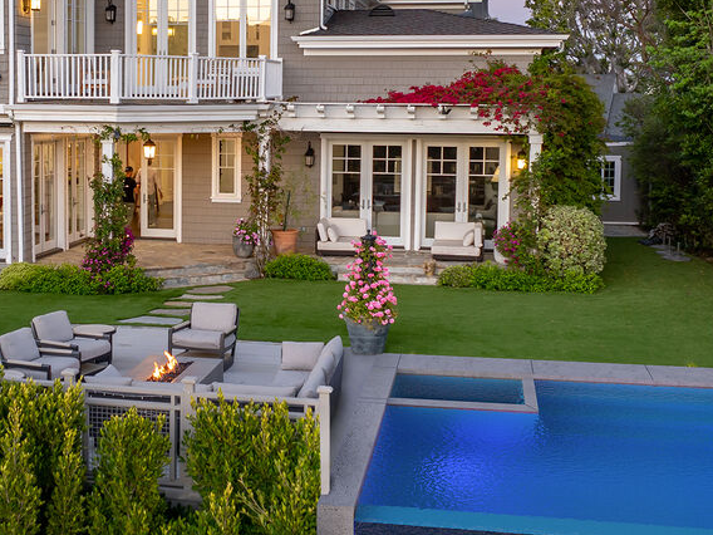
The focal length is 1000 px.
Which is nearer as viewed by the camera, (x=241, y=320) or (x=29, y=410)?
(x=29, y=410)

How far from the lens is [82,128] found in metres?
17.1

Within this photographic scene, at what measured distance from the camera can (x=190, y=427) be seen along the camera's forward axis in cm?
761

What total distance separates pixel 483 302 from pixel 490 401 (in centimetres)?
542

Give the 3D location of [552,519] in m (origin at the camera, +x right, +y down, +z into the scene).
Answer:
(1.38, 1.80, 7.65)

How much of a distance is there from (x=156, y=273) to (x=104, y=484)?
10.8 metres

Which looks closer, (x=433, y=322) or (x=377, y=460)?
(x=377, y=460)

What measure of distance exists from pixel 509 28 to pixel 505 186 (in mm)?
3021

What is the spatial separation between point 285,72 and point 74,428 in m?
13.6

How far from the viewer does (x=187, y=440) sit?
23.6ft

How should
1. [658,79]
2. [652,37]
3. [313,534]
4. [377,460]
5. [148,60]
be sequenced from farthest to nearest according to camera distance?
[652,37], [658,79], [148,60], [377,460], [313,534]

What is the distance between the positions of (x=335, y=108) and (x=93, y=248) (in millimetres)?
5320

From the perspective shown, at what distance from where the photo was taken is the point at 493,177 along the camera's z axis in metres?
19.9

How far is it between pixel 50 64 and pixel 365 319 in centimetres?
826

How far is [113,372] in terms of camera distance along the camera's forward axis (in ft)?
35.5

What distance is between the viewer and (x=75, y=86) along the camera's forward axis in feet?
55.5

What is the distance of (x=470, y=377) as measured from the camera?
11.6 m

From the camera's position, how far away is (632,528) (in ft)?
24.8

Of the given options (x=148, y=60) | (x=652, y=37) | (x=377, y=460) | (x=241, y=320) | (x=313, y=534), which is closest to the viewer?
(x=313, y=534)

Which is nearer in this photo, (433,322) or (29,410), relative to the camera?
(29,410)

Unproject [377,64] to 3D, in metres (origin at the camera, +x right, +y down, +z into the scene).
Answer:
(0.39, -3.96, 19.53)

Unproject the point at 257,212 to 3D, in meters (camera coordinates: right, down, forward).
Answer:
(-1.84, -1.01, 18.48)

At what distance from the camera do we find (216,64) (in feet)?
59.6
